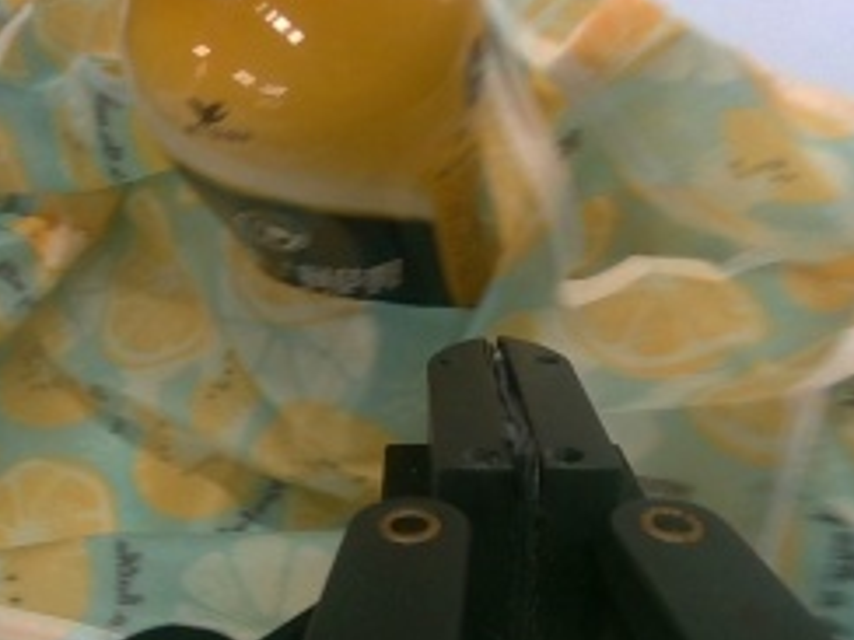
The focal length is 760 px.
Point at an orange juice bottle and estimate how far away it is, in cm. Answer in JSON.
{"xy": [302, 40], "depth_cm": 10.7}
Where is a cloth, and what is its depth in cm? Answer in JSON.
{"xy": [36, 456], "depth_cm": 20.5}
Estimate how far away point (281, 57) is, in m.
0.108
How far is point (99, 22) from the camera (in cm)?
19.5
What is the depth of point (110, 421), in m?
0.207
